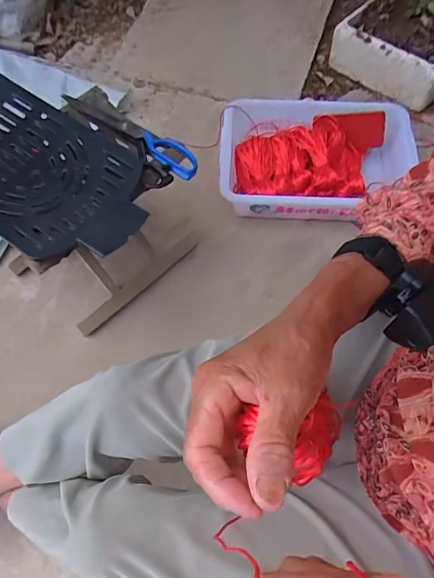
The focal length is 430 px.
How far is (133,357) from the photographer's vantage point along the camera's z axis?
85.6 cm

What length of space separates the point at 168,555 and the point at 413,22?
133.7cm

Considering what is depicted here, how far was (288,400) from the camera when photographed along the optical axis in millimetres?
223

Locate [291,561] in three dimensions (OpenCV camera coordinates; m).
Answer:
(0.037, 0.136, 0.202)

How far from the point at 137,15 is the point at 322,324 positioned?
142.8 cm

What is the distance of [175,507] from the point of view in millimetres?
383

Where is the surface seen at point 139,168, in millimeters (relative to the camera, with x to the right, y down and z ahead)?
(-124, -191, 727)

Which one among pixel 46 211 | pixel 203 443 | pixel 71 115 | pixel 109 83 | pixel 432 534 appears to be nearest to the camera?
pixel 203 443

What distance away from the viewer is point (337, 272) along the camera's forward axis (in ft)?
0.989

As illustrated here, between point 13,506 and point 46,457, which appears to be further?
point 13,506

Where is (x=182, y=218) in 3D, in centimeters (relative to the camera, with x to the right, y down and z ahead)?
(-7.7, -15.2, 99.8)

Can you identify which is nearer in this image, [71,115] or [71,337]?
[71,115]

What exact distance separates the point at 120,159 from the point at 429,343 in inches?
23.21

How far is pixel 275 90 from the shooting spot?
1286mm

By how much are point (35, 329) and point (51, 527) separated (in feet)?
1.838

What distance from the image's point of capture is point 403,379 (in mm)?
363

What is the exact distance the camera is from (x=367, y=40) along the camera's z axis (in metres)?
1.155

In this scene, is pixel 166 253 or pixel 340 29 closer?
pixel 166 253

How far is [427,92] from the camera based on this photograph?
1.135m

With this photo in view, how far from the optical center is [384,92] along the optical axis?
1219 mm

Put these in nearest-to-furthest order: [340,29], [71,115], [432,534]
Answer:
[432,534], [71,115], [340,29]

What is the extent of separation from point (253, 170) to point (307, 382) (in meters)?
0.825

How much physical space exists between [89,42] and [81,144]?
2.622ft
